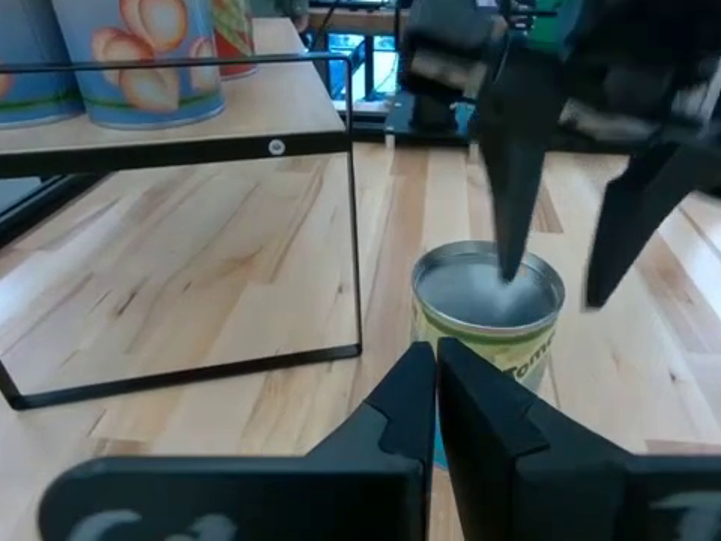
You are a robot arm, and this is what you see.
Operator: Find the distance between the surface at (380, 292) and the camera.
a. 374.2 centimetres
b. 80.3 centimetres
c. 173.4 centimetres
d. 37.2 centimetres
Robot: d.
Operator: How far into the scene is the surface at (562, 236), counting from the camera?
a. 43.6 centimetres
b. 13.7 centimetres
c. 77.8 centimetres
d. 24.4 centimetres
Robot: a.
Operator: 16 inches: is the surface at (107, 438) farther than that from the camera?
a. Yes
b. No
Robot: b.
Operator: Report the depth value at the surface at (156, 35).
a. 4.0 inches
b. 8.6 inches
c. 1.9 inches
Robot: b.
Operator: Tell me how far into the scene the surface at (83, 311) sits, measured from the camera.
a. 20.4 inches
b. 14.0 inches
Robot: b.
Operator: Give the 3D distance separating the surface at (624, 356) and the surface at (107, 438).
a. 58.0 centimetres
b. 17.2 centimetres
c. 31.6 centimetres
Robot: c.
